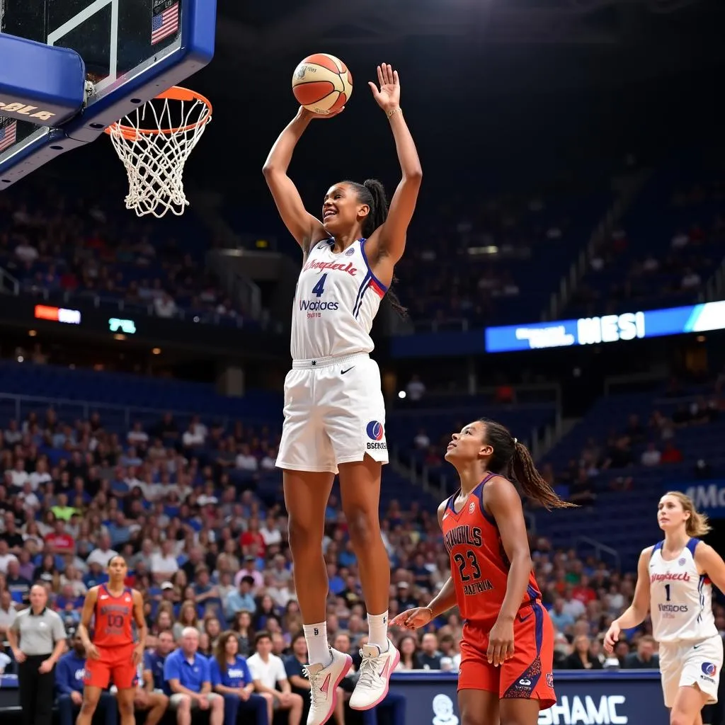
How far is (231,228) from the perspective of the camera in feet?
101

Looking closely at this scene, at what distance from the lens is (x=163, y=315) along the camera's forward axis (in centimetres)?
2522

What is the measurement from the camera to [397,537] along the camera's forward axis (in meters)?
20.9

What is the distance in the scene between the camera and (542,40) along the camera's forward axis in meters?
23.7

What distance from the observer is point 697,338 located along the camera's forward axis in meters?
26.2

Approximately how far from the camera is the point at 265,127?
28469mm

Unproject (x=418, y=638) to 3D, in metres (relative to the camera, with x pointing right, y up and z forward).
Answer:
(0.78, -3.82, 15.70)

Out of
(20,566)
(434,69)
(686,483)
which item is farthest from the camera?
(434,69)

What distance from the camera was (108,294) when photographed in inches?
977

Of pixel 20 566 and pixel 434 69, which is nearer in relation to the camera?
pixel 20 566

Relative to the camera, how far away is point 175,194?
8.54m

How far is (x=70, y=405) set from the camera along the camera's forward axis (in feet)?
73.9

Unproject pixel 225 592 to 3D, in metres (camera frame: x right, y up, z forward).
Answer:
(-1.93, -3.24, 15.95)

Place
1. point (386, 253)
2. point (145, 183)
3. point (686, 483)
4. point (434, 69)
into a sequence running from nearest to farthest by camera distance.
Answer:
point (386, 253) → point (145, 183) → point (686, 483) → point (434, 69)

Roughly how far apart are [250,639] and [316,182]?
64.0 ft

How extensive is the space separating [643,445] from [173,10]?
68.0 ft

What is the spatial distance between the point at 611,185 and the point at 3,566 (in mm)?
20531

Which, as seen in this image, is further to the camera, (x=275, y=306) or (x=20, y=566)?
(x=275, y=306)

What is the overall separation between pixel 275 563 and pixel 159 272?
11263 mm

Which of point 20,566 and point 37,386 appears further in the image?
point 37,386

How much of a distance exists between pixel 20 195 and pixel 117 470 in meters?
8.99

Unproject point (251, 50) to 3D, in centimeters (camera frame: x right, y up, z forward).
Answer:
(-229, 646, 2344)

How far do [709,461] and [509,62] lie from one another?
33.4 feet
